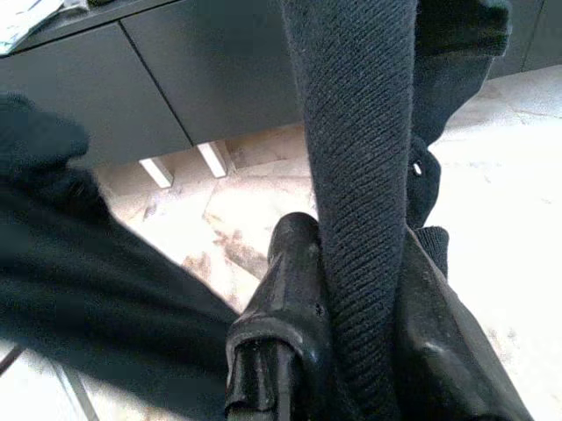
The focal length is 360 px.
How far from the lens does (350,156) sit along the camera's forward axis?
61 mm

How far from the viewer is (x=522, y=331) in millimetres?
674

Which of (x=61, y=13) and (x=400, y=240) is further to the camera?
(x=61, y=13)

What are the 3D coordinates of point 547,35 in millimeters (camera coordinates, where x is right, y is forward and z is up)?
(531, 706, 340)

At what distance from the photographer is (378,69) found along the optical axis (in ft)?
0.197

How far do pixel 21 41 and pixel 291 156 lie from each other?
71.3 centimetres

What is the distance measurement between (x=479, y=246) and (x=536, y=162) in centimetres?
29.7

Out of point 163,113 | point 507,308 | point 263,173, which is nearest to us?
point 507,308

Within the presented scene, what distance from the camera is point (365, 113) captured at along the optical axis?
6.0cm

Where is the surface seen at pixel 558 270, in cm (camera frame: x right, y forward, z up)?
(57.1, 72.5, -13.2)

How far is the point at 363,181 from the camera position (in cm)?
6.0

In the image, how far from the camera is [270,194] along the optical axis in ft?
3.460

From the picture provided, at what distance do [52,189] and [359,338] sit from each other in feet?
0.750

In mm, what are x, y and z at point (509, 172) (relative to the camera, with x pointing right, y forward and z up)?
(579, 892, 86)

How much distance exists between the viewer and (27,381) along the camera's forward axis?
2.926ft

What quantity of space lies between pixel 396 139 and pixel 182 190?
1.162 metres

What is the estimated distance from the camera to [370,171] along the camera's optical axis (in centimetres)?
6.0

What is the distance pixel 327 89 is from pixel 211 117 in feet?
2.751

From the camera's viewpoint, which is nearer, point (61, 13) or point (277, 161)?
point (61, 13)

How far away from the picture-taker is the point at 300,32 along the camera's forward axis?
0.214 ft

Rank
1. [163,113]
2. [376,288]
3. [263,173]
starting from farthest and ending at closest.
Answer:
[263,173] > [163,113] > [376,288]

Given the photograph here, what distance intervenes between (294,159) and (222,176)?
24.1 centimetres

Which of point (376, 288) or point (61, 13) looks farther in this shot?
point (61, 13)
